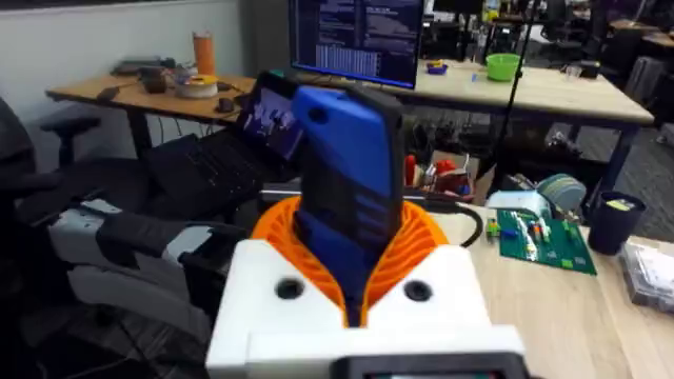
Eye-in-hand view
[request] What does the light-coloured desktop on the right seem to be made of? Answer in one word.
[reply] Wood
[request] What's the depth of the lit monitor at (358, 42) in this frame?
[reply] ~1.45m
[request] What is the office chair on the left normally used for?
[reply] Sitting on
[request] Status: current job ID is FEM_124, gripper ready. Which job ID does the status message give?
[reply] FEM_124
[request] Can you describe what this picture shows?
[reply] A white gripper with orange fingers holds a blue and black object in a cluttered workspace with desks, screens and a laptop.
